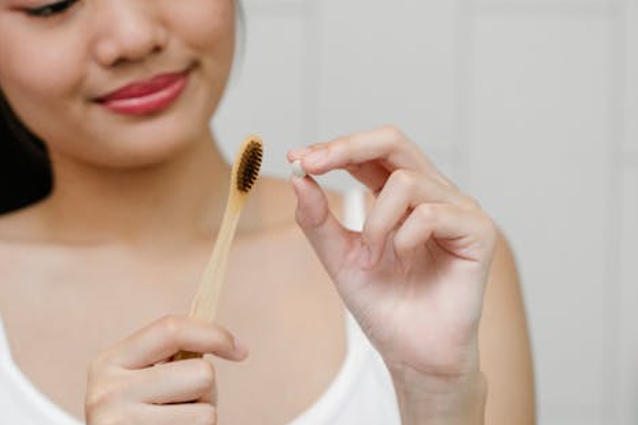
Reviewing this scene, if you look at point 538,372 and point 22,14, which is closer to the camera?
point 22,14

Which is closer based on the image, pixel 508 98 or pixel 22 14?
pixel 22 14

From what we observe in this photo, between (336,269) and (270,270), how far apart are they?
24 cm

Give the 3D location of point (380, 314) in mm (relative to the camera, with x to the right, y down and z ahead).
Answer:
(39, 64, 726)

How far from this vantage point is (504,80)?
1.47 metres

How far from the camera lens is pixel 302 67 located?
4.86ft

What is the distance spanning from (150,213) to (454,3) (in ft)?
2.13

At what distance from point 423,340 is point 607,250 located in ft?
2.65

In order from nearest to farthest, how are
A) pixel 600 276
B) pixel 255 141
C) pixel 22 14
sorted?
pixel 255 141, pixel 22 14, pixel 600 276

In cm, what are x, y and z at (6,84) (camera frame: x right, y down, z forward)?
(-24, -10, 90)

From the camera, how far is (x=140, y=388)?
25.0 inches

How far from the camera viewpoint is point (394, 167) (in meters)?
0.70

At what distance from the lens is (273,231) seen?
3.25 ft

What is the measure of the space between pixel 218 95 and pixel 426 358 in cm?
29

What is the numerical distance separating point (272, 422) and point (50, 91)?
0.99 ft

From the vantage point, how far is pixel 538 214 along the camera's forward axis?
1.47 metres

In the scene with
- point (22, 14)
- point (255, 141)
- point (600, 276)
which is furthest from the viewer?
point (600, 276)

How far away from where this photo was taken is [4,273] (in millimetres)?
958

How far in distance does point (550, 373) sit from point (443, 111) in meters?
0.36

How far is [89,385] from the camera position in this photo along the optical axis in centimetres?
66

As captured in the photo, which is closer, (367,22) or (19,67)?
(19,67)

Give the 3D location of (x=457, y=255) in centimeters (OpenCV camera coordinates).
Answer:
(8, 3, 70)

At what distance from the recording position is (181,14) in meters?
0.84
